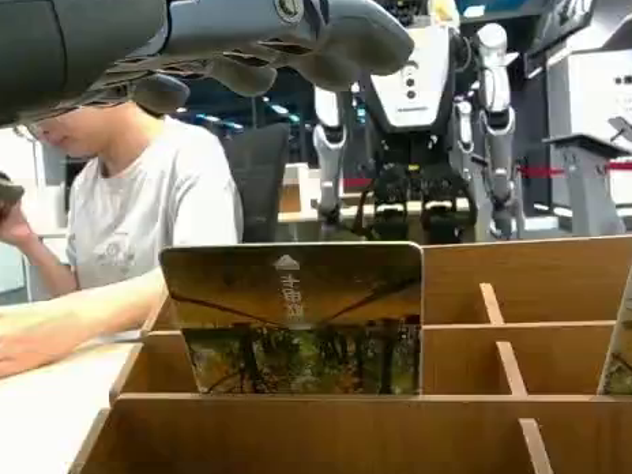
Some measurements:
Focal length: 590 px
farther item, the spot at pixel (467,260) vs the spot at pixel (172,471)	the spot at pixel (467,260)
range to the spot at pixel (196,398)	0.131 meters
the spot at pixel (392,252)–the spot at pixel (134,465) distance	0.081 meters
